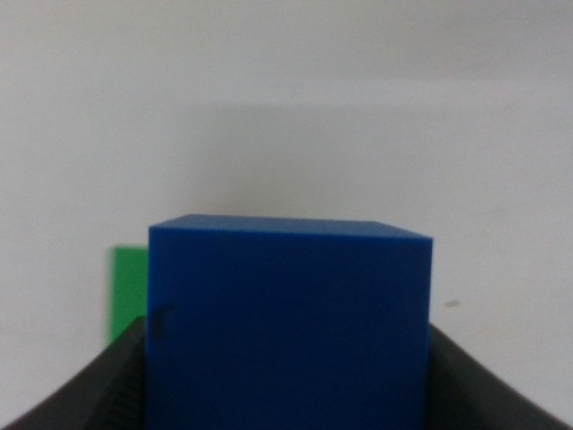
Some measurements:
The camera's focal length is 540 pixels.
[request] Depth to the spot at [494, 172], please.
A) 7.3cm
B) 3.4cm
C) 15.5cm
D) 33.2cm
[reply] D) 33.2cm
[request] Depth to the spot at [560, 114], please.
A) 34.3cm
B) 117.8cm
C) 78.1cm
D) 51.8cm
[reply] A) 34.3cm
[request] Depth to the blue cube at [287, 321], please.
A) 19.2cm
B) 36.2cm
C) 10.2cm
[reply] C) 10.2cm
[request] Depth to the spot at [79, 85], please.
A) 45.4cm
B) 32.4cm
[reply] B) 32.4cm
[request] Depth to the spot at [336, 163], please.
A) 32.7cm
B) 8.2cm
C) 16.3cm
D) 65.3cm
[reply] A) 32.7cm
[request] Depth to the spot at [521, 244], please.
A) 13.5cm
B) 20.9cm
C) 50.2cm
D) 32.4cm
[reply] D) 32.4cm
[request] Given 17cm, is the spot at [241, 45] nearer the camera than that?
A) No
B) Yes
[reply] A) No
